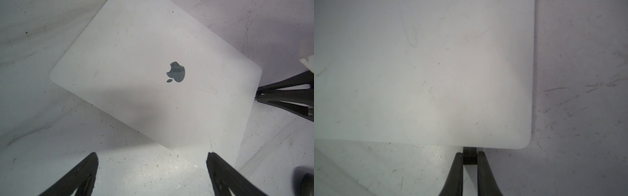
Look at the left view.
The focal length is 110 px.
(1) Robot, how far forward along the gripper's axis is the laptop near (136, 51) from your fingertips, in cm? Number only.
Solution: 12.9
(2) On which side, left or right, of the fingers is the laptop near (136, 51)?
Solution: left
